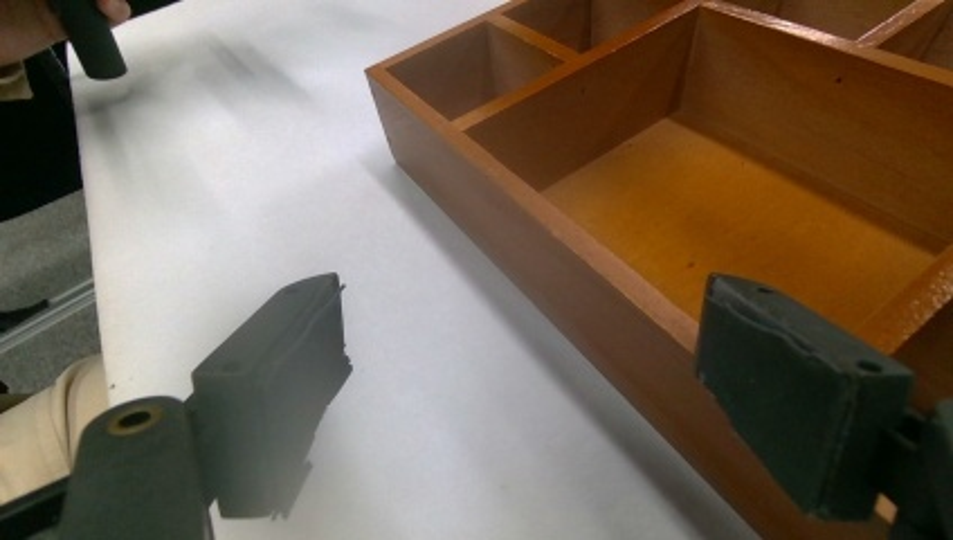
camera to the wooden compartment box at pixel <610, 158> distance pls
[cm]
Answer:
roughly 21.9 cm
